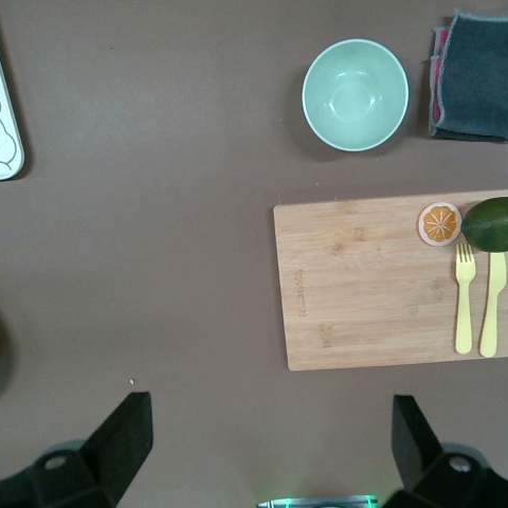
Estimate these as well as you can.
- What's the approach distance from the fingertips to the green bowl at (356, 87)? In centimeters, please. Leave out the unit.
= 35.7
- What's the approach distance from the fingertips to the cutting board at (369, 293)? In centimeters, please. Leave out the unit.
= 39.4
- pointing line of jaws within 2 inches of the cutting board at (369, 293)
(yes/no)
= no
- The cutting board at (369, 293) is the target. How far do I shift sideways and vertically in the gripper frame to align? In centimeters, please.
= right 10.6, down 3.8
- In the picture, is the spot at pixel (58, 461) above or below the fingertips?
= below
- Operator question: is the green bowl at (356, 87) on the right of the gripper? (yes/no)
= yes
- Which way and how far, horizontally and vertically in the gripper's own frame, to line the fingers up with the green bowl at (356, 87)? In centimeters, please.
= right 7.8, up 22.4
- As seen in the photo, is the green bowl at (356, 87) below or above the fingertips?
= above
